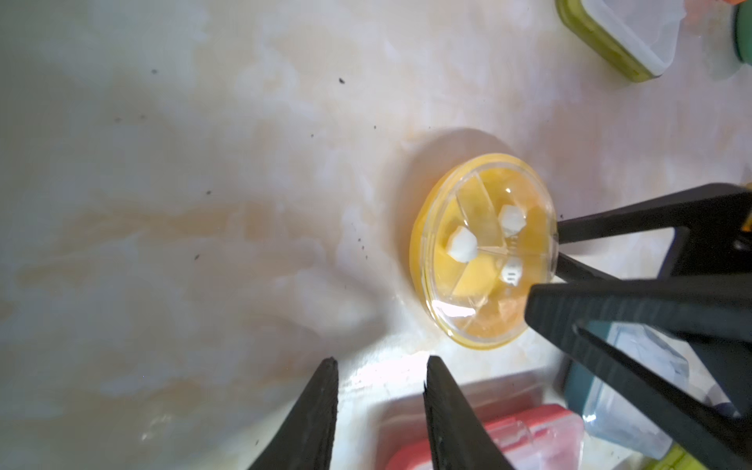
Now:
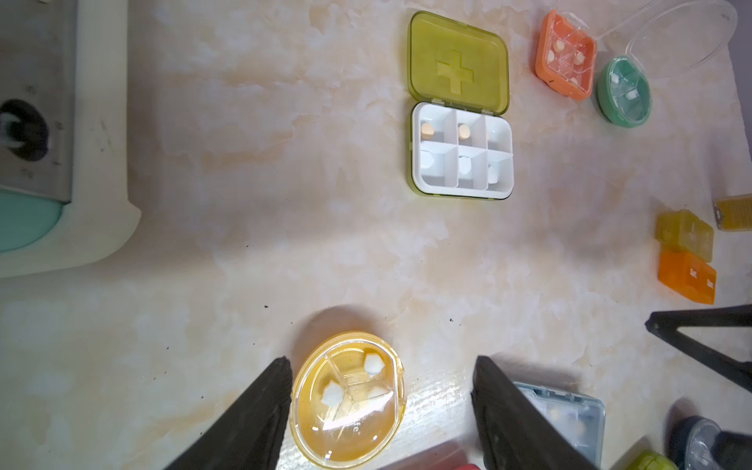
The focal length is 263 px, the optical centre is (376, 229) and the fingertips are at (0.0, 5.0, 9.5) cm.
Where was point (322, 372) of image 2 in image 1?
[447, 218]
